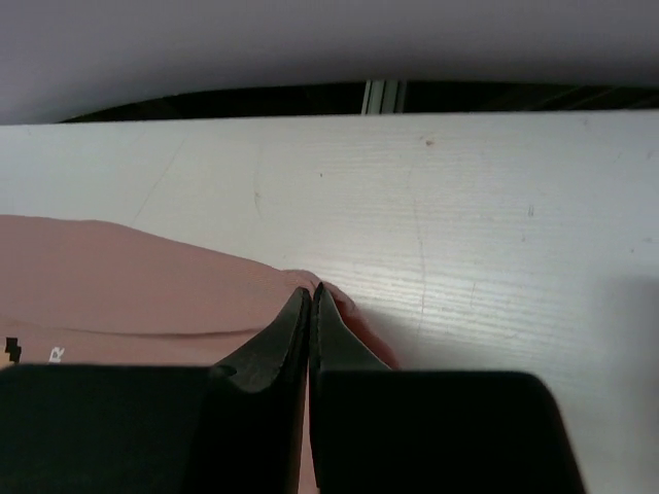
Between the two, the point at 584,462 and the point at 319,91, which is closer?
the point at 584,462

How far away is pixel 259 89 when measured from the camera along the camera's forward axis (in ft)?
1.175

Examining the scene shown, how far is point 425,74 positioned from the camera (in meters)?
0.298

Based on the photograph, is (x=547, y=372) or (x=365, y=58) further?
(x=365, y=58)

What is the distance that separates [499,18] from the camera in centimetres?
23.3

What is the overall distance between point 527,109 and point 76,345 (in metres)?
0.389

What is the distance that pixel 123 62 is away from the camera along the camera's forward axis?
1.092ft

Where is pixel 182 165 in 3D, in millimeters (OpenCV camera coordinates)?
(-125, -75, 343)

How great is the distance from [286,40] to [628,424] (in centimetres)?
31.6

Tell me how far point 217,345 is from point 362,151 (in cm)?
17.5

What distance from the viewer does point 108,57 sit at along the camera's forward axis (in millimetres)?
328

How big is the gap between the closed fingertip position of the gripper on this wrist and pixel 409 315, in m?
0.128

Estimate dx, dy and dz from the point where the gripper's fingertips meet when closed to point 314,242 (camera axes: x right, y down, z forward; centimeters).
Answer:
(-0.5, -2.4, 14.2)

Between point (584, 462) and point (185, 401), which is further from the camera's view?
point (584, 462)

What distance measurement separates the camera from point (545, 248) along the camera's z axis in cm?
24.6

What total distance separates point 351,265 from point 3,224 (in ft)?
1.149

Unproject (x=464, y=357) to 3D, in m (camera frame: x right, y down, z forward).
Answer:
(0.083, 0.064, 0.246)

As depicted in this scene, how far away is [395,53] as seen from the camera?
0.910 feet

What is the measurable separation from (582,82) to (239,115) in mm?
270

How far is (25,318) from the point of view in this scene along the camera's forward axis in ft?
1.115

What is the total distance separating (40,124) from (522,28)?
0.481 metres

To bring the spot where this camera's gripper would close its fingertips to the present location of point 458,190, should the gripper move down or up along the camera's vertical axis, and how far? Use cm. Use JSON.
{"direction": "up", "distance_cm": 5.8}

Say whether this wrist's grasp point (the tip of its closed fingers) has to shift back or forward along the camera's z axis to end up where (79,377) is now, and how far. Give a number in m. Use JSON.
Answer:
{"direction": "back", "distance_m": 0.116}

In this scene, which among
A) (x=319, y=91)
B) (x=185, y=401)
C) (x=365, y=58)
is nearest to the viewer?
(x=185, y=401)

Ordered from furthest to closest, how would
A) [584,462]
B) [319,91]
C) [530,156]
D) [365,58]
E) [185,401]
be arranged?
[319,91] > [365,58] > [530,156] > [584,462] > [185,401]

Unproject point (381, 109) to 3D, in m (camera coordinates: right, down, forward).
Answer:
(0.040, -0.111, 0.312)

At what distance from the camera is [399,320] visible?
26.2cm
